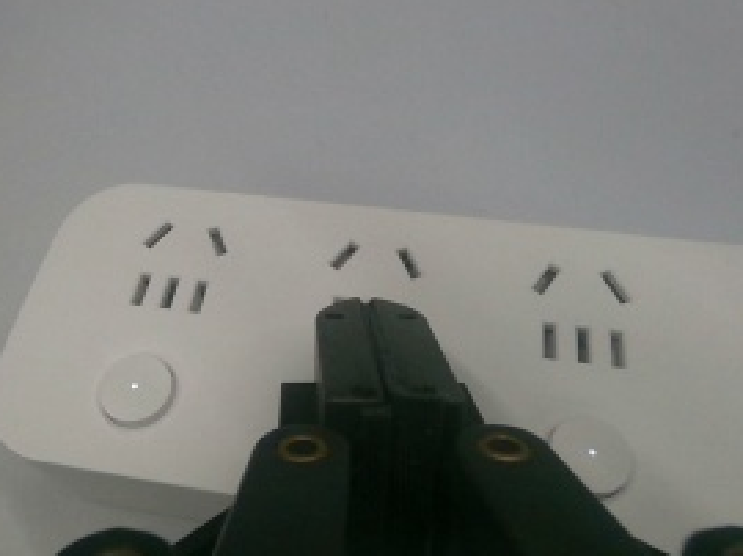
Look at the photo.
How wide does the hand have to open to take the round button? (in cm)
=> 1.5
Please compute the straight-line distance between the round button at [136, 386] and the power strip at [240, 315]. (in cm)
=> 2.6
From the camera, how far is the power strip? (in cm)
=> 12.5
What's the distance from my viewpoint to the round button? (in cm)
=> 11.6
